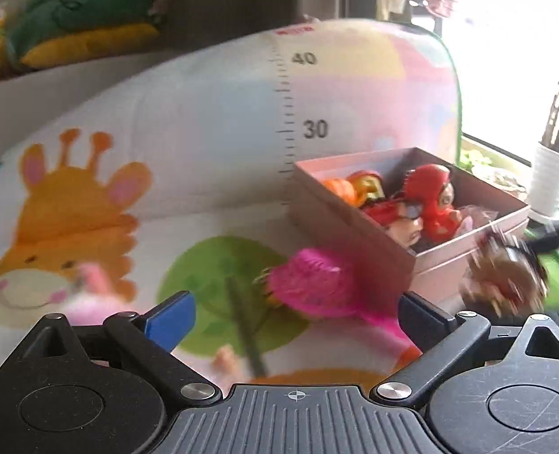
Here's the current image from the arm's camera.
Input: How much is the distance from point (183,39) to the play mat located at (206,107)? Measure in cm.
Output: Just about 75.1 cm.
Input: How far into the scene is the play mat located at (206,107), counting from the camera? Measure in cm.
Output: Estimated at 36.6 cm.
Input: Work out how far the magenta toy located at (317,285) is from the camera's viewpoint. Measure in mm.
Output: It's 245 mm away.
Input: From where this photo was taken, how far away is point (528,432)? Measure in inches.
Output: About 1.6 in from the camera.
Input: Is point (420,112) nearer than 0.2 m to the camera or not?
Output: no
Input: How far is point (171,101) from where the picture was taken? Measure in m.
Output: The camera is 0.359 m from point (171,101).
